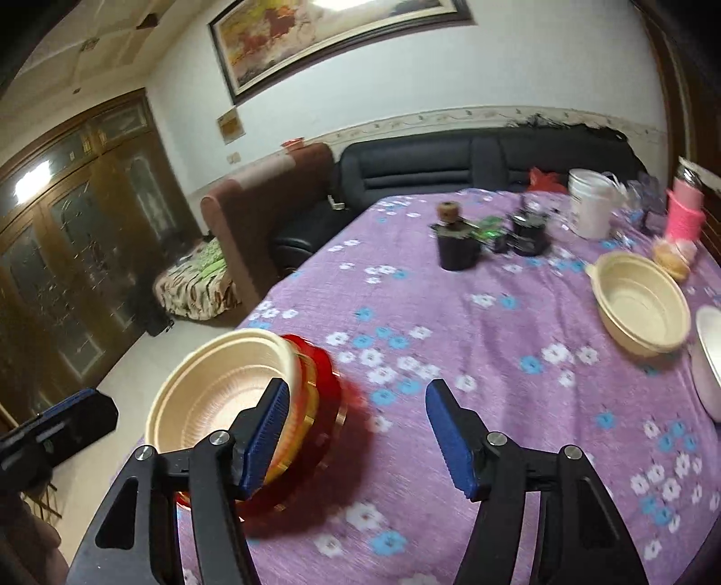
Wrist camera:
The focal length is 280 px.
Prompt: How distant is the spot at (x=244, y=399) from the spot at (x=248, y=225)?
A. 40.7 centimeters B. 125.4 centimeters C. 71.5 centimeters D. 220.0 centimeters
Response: B

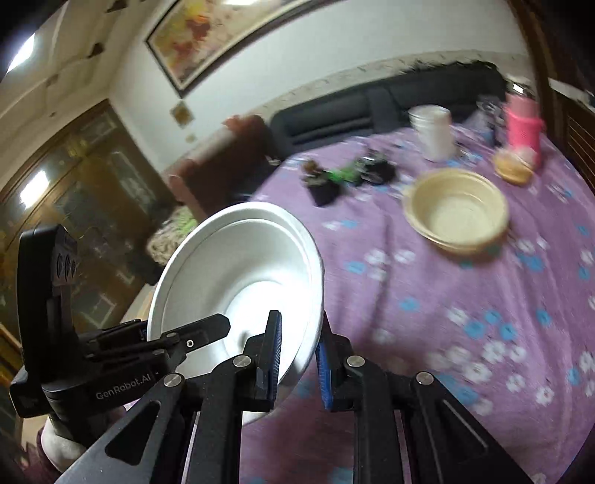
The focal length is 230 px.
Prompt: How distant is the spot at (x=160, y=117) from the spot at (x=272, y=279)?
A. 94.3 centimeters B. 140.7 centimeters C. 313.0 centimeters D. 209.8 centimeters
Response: C

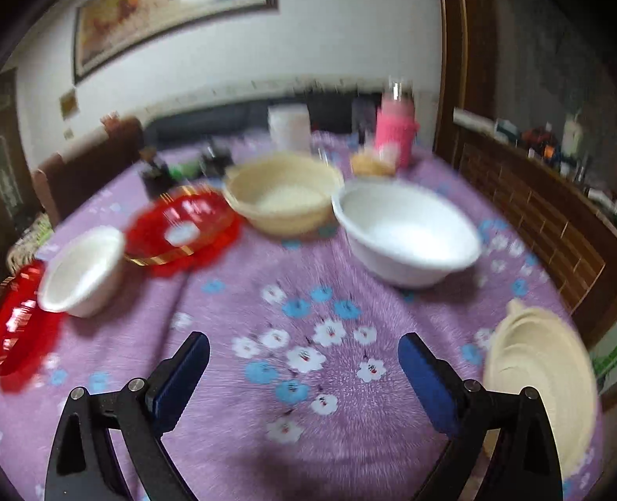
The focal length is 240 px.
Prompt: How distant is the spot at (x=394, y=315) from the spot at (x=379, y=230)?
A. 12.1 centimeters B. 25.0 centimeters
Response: A

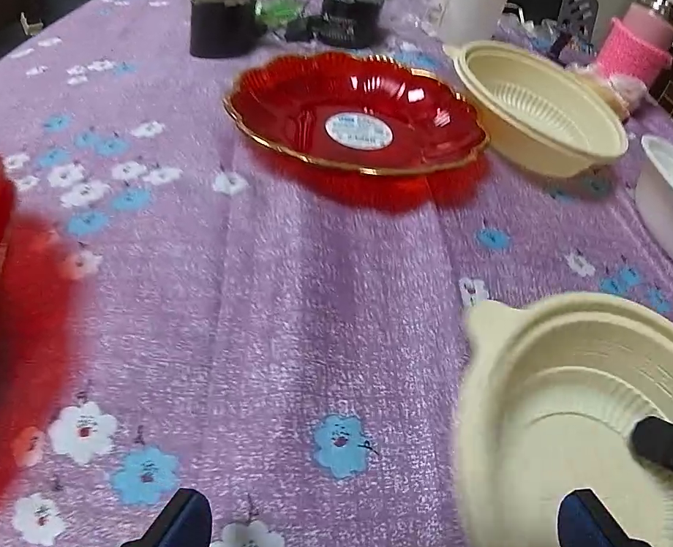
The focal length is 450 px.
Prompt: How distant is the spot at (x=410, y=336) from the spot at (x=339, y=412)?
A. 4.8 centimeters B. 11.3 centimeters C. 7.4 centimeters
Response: A

